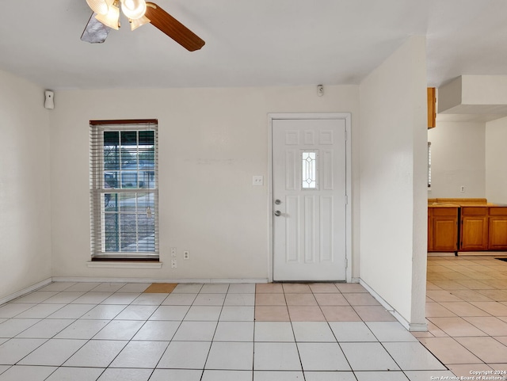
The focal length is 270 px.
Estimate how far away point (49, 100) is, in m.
3.258
